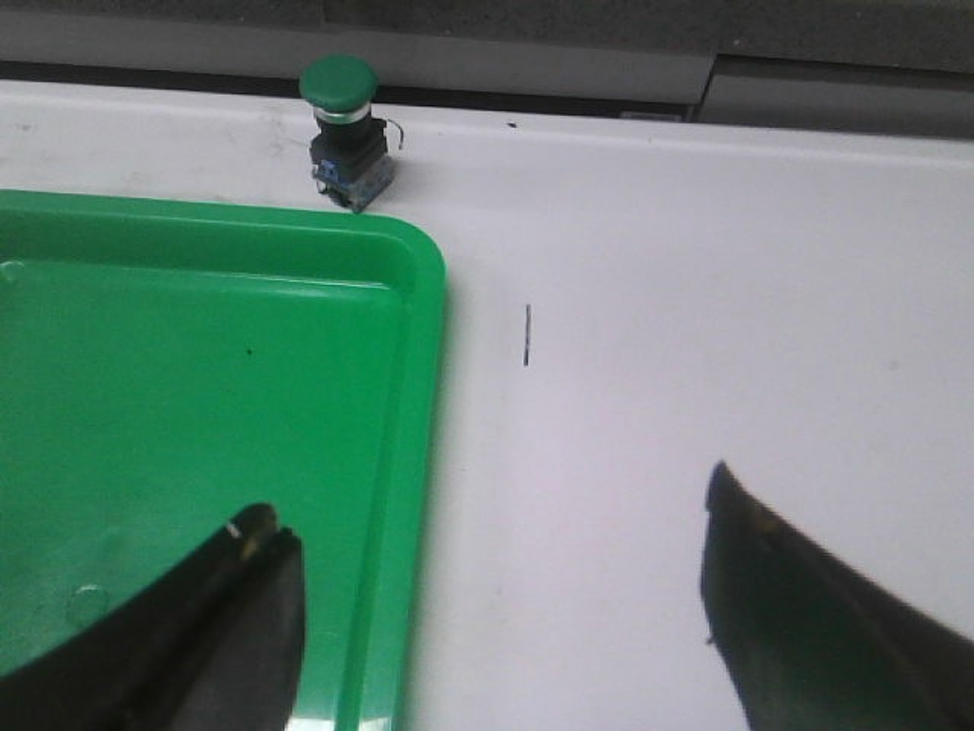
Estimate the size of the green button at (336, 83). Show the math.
Physical size ≈ 3.7 cm
Edges: (300, 83), (376, 83)
Apparent size = 376 − 300 = 76 px
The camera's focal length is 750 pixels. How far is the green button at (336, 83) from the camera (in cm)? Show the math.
Depth = focal length × physical size / apparent size = 750 × 3.7 / 76 = 36.5 cm
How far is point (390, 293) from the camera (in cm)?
38.7
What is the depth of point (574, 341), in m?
0.38
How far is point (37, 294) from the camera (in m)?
0.38
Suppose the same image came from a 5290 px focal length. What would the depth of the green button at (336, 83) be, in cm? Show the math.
Depth = focal length × physical size / apparent size = 5290 × 3.7 / 76 = 257.5 cm
